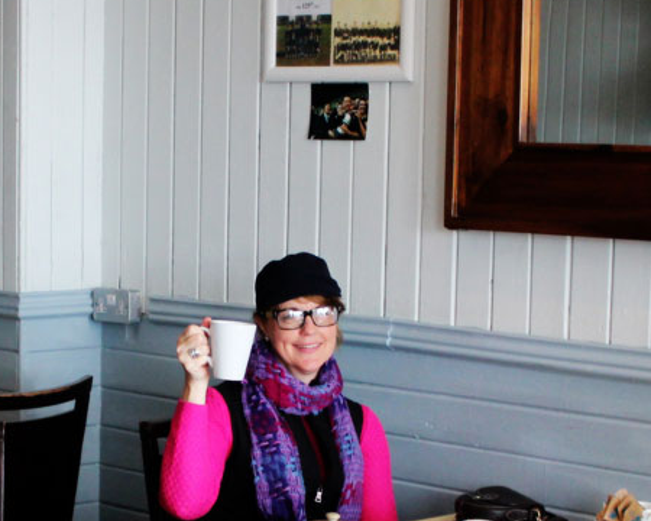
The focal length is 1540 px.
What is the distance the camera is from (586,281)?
10.2 ft

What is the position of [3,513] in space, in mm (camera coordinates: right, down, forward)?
(-611, 479, 2898)

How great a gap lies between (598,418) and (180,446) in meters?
0.86

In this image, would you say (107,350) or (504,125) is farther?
(107,350)

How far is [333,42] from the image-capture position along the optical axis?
3529 millimetres

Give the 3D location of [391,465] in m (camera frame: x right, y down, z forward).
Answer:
(0.15, 0.46, 3.45)

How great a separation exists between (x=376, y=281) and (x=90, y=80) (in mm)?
1078

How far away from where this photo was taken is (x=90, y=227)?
4092 mm

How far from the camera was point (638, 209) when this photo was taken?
301cm

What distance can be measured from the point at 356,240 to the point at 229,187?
43 centimetres

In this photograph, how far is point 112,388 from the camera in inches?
161

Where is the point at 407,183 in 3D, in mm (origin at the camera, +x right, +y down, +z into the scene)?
(181, -170, 3417)

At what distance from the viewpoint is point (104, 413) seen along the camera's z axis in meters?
4.11

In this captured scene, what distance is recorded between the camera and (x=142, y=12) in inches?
157

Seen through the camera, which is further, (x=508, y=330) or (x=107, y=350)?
(x=107, y=350)

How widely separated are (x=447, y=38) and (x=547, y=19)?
0.81ft

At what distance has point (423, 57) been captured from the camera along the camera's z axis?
3.37 meters

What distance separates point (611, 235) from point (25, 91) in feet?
5.37

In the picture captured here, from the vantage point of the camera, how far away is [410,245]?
3.41 m

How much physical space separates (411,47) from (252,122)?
51 cm

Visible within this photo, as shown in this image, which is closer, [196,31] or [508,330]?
[508,330]
